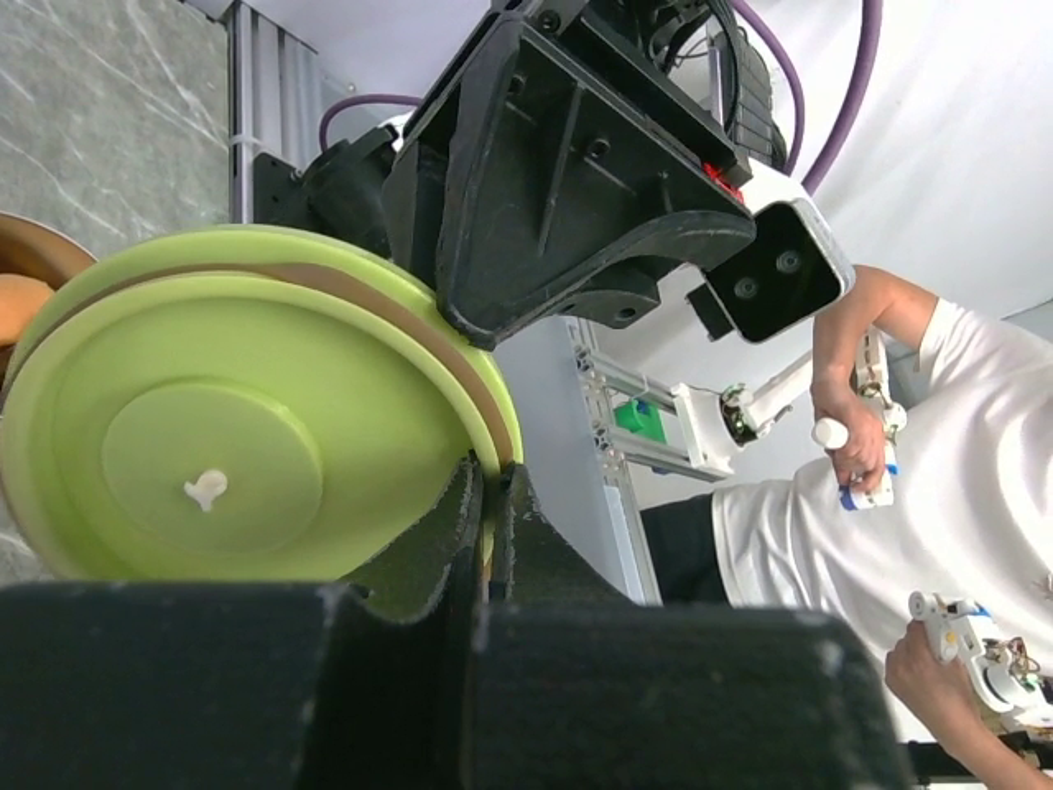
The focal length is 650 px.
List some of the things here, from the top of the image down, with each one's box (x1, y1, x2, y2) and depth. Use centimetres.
brown bowl: [0, 212, 95, 380]; 34.7 cm
small white object: [737, 352, 813, 436]; 109.7 cm
small white object: [671, 383, 742, 479]; 111.4 cm
green box: [614, 398, 666, 444]; 104.0 cm
small white object: [183, 469, 229, 514]; 14.4 cm

